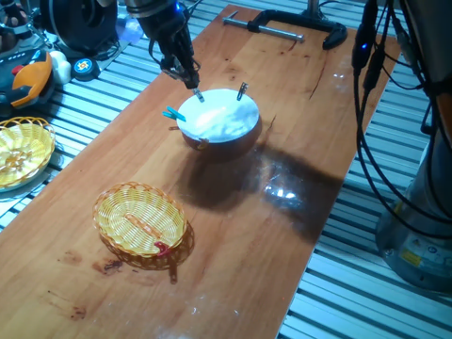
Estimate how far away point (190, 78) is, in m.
0.81
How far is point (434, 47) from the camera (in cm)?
48.0
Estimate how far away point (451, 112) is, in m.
0.49
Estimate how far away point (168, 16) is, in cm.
70.1
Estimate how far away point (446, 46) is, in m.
0.47
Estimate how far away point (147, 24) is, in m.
0.71
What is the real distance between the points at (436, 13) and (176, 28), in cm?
41.7
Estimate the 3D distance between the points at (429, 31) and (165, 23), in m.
0.41
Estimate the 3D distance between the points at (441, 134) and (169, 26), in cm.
45.1
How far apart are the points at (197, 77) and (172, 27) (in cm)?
13.4
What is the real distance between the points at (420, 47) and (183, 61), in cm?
42.0
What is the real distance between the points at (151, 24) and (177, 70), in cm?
8.5
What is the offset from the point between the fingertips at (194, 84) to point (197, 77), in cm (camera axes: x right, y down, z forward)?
0.6, -1.2, -0.5
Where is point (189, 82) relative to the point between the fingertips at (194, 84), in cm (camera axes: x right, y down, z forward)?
-0.6, 0.2, -2.6
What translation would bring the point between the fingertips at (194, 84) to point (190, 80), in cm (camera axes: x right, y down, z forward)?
-0.3, -0.1, -3.0
